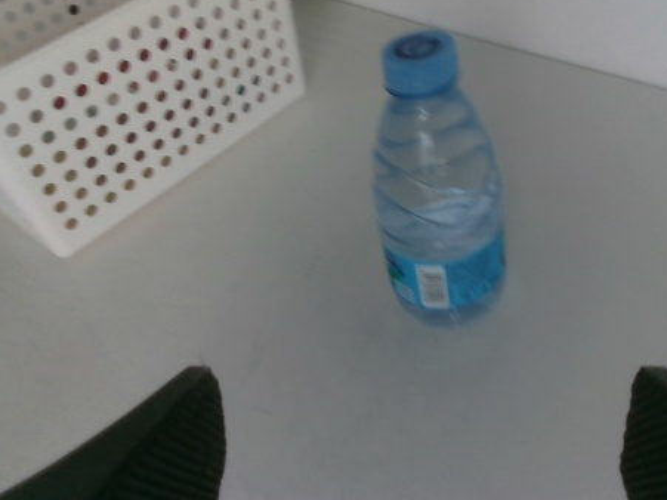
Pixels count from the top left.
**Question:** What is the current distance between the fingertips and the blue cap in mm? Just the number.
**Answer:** 186

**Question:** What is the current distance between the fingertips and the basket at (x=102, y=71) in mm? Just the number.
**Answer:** 392

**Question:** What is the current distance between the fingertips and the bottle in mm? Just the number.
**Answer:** 196

